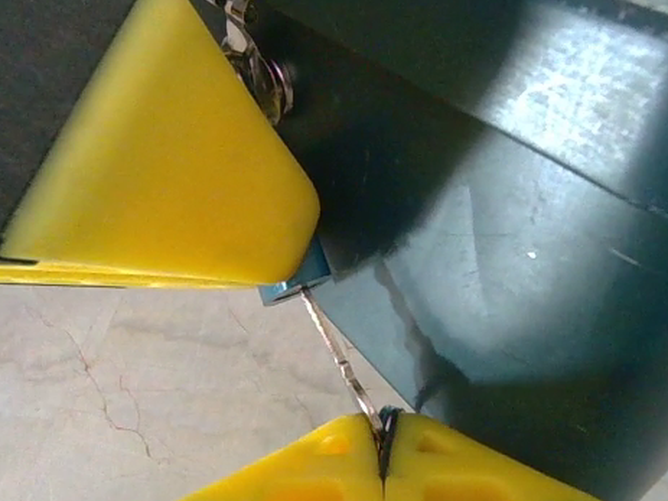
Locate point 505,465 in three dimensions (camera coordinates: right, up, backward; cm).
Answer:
(2.2, -2.8, -7.3)

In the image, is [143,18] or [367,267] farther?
[367,267]

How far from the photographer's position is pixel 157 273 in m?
0.07

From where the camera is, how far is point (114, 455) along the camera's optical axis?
0.650 feet

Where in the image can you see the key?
(341,361)

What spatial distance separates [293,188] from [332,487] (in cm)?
4.1

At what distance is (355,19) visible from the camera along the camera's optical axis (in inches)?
2.60

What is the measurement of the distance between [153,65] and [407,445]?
2.33 inches

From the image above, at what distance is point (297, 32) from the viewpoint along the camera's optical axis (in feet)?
0.28

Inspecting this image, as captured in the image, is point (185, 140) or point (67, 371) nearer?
point (185, 140)

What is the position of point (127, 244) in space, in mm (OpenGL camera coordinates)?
(-23, 1, -66)

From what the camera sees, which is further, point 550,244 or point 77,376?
point 77,376

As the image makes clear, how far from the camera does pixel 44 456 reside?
8.30 inches

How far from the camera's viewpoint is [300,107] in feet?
0.31

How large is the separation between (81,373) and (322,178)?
17.0 cm

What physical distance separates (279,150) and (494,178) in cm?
3.1

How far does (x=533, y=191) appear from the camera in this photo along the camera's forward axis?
0.199 feet

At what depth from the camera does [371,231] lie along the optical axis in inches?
3.57
